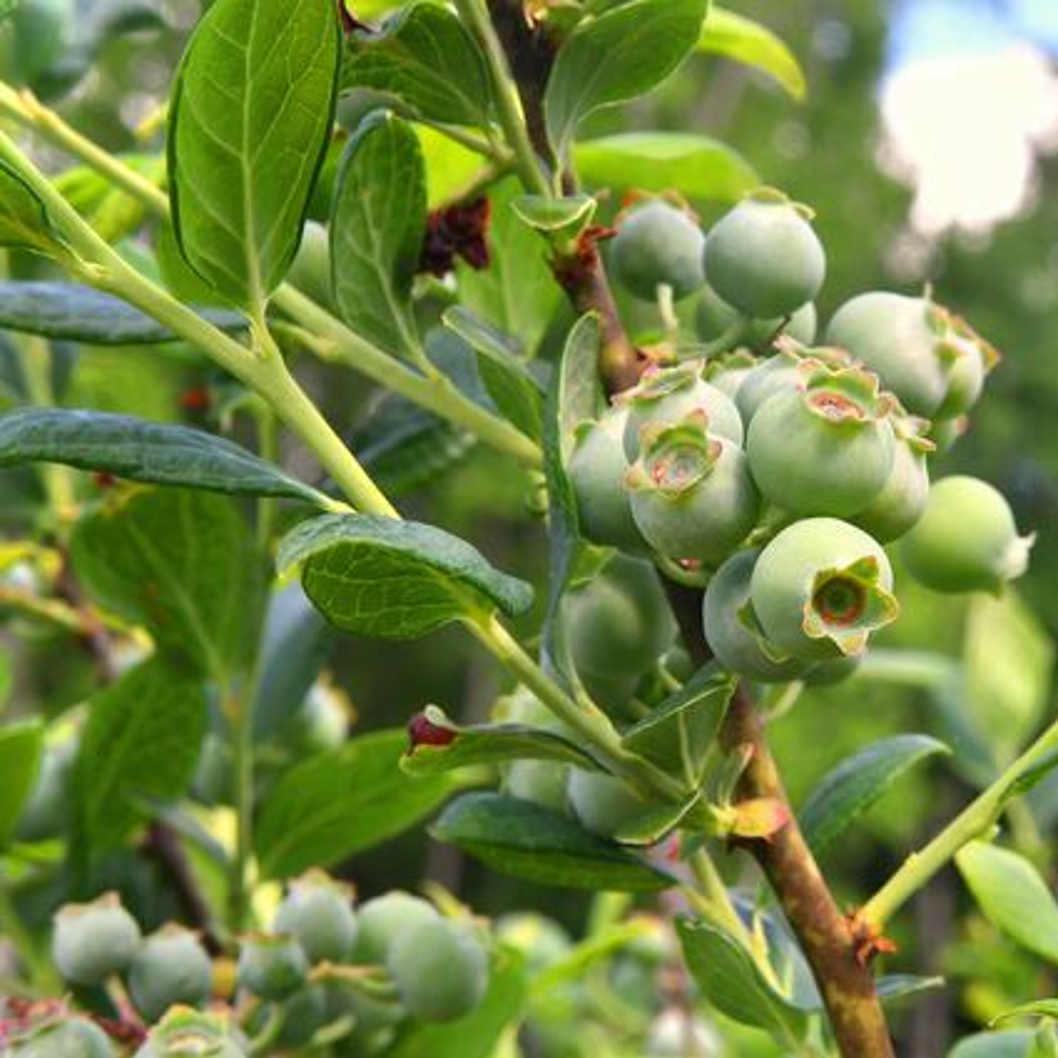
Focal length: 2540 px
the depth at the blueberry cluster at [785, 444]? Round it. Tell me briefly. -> The camera is 8 inches from the blueberry cluster at [785, 444].
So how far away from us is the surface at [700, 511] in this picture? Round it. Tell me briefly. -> Roughly 8 inches from the viewpoint.
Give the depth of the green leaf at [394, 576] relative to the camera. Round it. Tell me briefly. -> 9 inches from the camera.
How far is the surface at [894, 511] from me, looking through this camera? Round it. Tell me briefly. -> Estimated at 9 inches.
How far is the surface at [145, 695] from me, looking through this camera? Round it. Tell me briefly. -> 12 inches.
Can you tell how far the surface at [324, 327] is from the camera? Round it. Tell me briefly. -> I'd estimate 10 inches.
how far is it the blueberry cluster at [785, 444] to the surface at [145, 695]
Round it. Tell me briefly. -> Estimated: 5 inches.
